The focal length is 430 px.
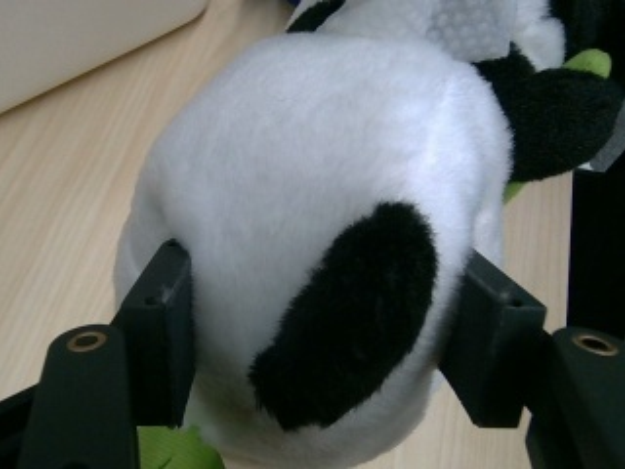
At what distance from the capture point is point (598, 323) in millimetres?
371

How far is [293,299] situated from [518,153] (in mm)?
91

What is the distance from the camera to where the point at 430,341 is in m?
0.085

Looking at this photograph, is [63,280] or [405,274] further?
[63,280]

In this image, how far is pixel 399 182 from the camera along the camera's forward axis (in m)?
0.078

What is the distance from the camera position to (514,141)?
13.2cm

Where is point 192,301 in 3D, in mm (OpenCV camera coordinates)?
(-25, 14, 87)

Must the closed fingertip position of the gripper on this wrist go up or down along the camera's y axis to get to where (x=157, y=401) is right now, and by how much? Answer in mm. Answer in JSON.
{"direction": "down", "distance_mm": 22}

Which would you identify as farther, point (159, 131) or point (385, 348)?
point (159, 131)

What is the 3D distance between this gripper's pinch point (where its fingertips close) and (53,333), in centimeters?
19.9

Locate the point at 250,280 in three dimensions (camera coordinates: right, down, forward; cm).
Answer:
(-1.2, 0.9, 8.3)

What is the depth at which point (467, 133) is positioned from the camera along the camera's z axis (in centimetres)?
8.5

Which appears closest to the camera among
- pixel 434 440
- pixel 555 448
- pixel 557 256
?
pixel 555 448

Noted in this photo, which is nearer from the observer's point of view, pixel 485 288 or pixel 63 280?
pixel 485 288

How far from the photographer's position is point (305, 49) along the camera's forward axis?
0.090 metres

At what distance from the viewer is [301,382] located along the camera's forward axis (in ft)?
0.265

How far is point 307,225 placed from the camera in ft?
0.264

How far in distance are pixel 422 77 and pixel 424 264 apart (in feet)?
0.124

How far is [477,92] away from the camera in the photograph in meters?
0.091

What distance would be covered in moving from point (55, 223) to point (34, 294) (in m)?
0.046

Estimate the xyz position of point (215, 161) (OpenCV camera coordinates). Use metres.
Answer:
(-0.020, -0.015, 0.086)

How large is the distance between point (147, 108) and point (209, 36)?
2.95 inches

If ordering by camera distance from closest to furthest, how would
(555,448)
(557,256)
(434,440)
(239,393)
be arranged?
1. (555,448)
2. (239,393)
3. (434,440)
4. (557,256)

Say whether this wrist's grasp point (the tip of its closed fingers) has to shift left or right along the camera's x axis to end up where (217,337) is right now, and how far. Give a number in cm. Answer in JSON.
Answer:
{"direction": "left", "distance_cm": 1.9}

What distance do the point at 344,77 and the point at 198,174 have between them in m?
0.036

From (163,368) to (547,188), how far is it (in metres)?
0.283

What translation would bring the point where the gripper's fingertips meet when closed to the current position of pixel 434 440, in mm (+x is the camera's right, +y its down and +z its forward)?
(66, 102, 117)
